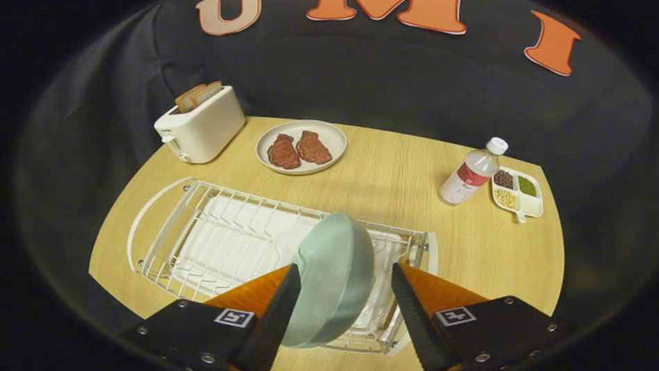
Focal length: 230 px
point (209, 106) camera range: 41 centimeters
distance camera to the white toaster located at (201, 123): 41 centimeters
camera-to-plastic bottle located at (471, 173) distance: 30 centimeters
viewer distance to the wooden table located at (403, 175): 45 centimeters
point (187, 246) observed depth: 35 centimeters
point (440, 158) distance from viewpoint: 48 centimeters
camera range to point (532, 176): 43 centimeters
